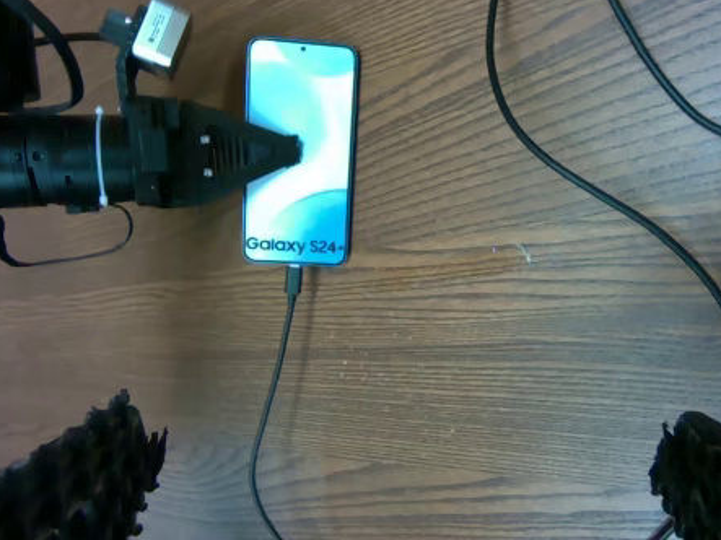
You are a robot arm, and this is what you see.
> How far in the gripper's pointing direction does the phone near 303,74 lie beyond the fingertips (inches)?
12.9
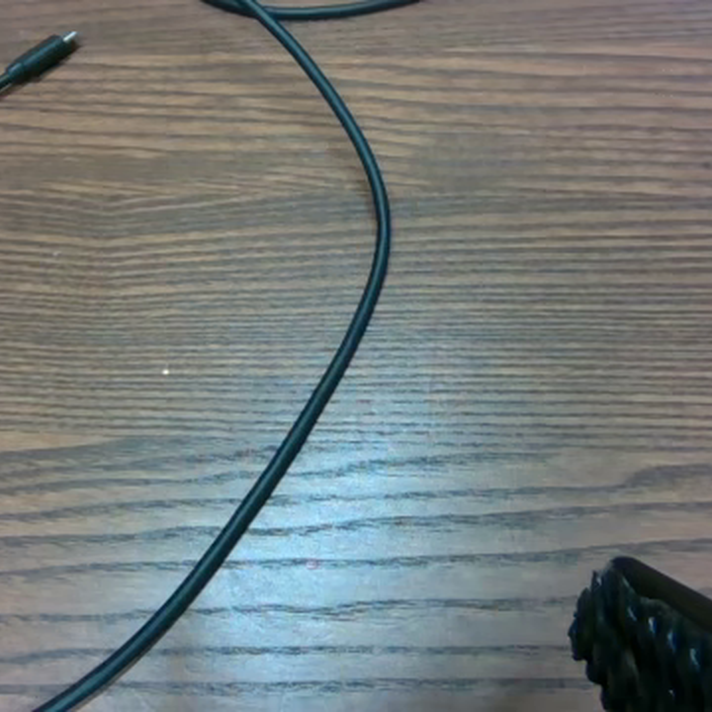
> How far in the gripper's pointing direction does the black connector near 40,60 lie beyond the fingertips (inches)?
8.4
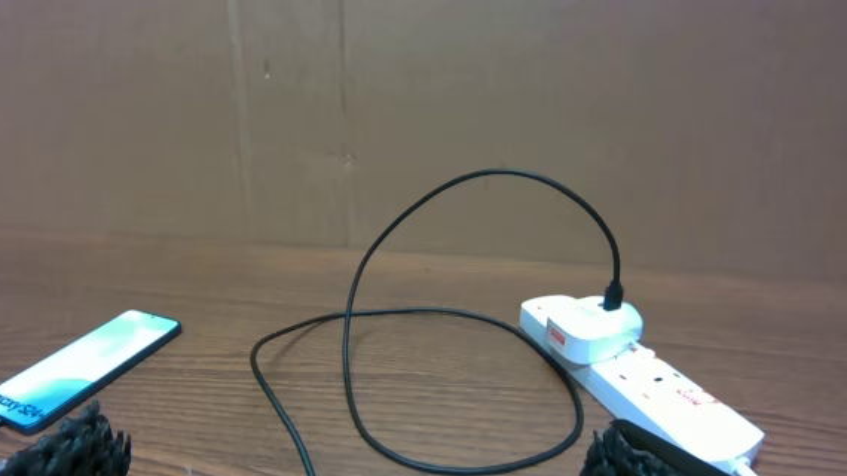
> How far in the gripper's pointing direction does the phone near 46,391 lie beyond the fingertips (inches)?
9.3
